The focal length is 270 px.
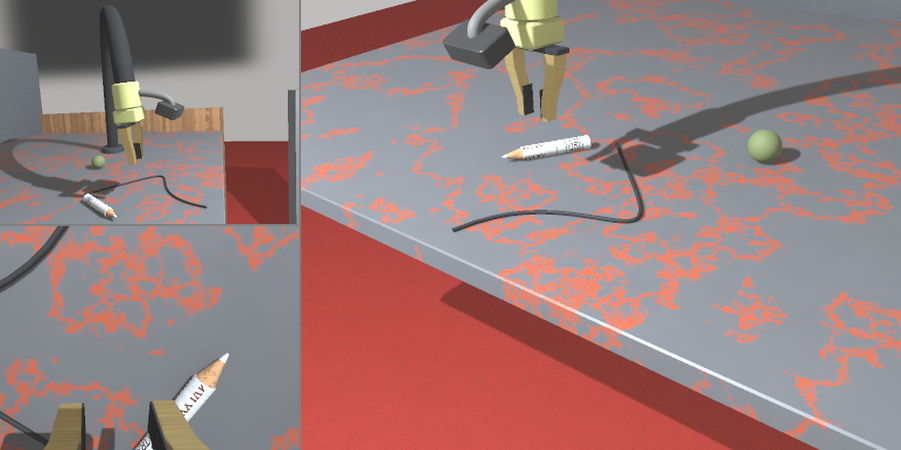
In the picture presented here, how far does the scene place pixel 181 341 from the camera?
8.16 inches

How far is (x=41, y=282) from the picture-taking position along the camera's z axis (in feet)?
0.559

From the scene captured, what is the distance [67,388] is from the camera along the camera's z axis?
20.4 cm

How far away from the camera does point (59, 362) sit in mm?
194

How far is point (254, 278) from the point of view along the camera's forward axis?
0.656 ft

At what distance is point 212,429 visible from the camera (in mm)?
245

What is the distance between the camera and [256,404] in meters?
0.242
